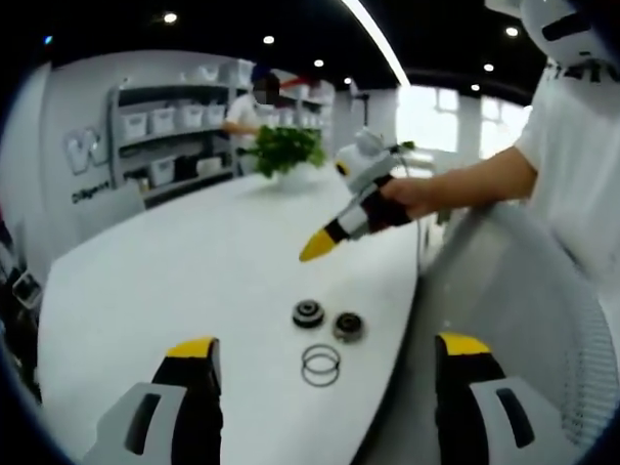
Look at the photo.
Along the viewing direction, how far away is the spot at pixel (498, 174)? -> 20.8 cm
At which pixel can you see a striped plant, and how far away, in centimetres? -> not in frame
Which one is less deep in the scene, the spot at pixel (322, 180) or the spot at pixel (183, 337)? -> the spot at pixel (183, 337)
